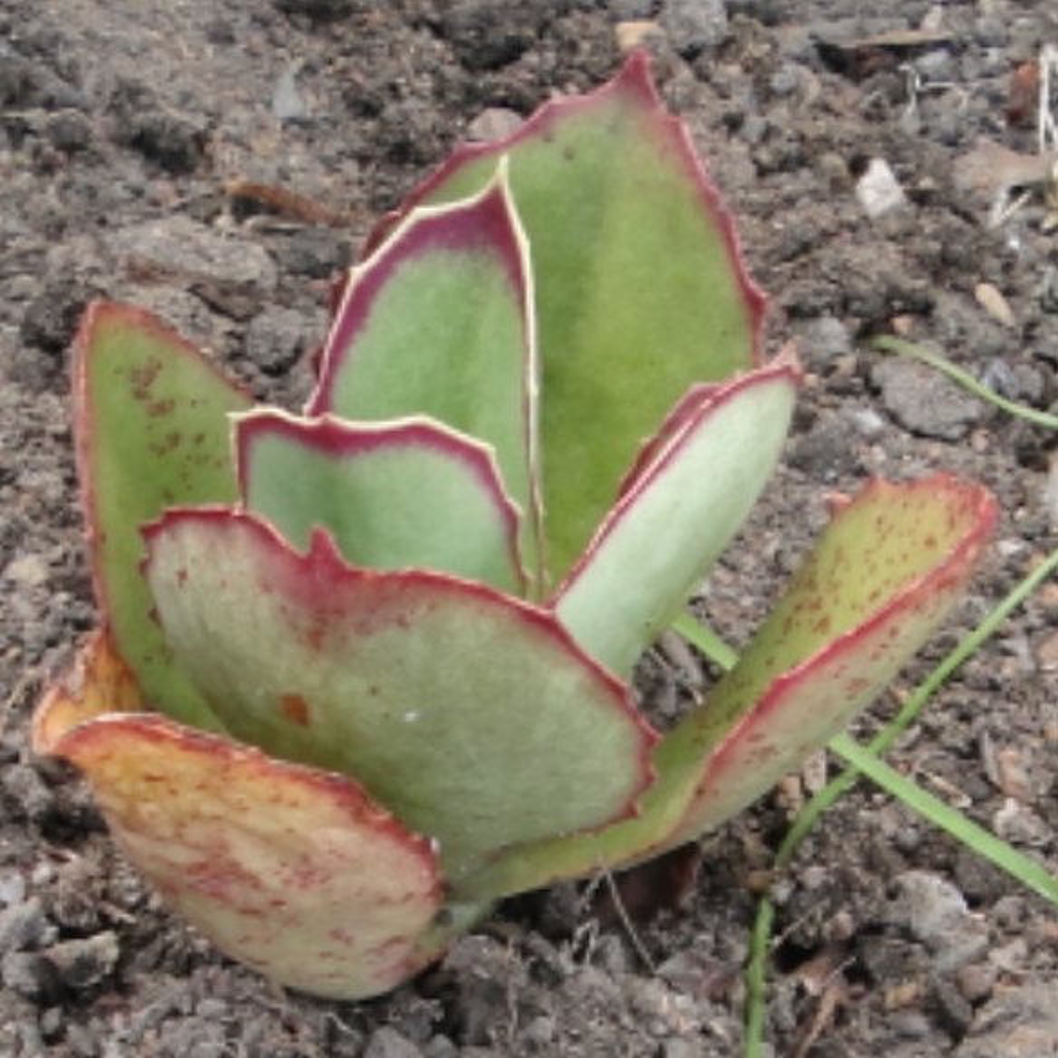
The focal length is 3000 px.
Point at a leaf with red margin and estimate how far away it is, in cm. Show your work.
Position in the image: (792, 674)
Edges: (462, 895), (984, 490)
Span in pixels = sqrt((984 - 462)^2 + (895 - 490)^2) = 661 px
True span: about 8.6 cm
Distance from the camera = focal length * true span / span in pixels = 3000 * 8.6 / 661 = 39.0 cm
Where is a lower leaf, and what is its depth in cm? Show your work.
Position in the image: (256, 846)
Edges: (46, 705), (430, 959)
Span in pixels = sqrt((430 - 46)^2 + (959 - 705)^2) = 460 px
True span: about 5.6 cm
Distance from the camera = focal length * true span / span in pixels = 3000 * 5.6 / 460 = 36.5 cm
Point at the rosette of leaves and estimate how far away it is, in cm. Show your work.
Position in the image: (462, 562)
Edges: (136, 859), (759, 301)
Span in pixels = sqrt((759 - 136)^2 + (859 - 301)^2) = 836 px
True span: about 10.7 cm
Distance from the camera = focal length * true span / span in pixels = 3000 * 10.7 / 836 = 38.4 cm
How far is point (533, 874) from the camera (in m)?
0.41
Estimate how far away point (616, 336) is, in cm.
42.5
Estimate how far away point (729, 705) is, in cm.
41.0
